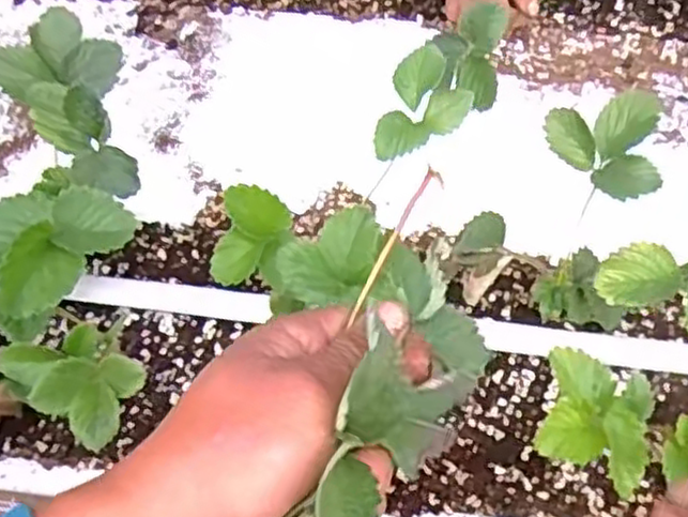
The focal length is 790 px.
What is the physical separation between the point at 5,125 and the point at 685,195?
1.845 ft

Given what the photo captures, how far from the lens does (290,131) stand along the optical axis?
2.187 ft

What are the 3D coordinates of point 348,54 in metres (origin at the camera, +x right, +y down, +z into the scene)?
(0.004, -0.180, 0.699)

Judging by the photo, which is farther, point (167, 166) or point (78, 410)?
point (167, 166)

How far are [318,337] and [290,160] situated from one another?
0.349 metres

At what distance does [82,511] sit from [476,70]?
0.444m

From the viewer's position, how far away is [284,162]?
64.9 centimetres

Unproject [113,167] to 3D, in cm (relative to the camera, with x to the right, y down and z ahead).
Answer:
(-15.1, -6.0, 51.9)

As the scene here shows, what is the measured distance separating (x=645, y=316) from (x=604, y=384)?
0.479 ft

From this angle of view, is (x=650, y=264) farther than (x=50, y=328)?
No

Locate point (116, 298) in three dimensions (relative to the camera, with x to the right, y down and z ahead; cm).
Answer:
(-15.9, 2.8, 55.3)

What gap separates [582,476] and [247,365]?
276mm

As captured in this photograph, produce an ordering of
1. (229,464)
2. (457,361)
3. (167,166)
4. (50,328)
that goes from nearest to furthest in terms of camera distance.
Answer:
1. (229,464)
2. (457,361)
3. (50,328)
4. (167,166)

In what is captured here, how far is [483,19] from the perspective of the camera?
0.587 meters

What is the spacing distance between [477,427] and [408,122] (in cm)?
20.1

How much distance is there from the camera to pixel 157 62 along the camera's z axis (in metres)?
0.708

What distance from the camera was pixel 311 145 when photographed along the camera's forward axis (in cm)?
65.8

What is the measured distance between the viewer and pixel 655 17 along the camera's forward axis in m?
0.699

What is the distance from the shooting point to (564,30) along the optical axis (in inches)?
27.70

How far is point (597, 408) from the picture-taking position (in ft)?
1.348

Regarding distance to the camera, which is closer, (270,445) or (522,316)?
(270,445)

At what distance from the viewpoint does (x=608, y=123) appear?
570 millimetres

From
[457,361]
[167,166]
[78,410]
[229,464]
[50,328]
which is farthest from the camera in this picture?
[167,166]
